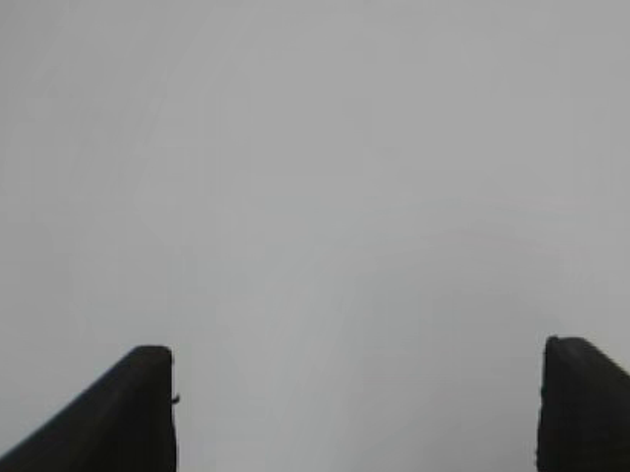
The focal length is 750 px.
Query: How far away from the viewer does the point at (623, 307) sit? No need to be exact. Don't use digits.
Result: Sixteen inches.
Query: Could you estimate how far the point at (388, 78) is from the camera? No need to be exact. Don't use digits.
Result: Twenty-one inches.
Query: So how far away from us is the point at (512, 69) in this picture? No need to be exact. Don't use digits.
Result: Twenty-one inches.
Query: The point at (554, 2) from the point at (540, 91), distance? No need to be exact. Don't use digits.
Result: Four inches.
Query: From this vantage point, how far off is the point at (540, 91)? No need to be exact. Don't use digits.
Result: Twenty inches.
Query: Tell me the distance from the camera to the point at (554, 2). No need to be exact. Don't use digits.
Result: Twenty-three inches.
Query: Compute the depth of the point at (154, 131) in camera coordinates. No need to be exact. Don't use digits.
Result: Twenty inches.
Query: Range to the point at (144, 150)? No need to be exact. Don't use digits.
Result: Twenty inches.
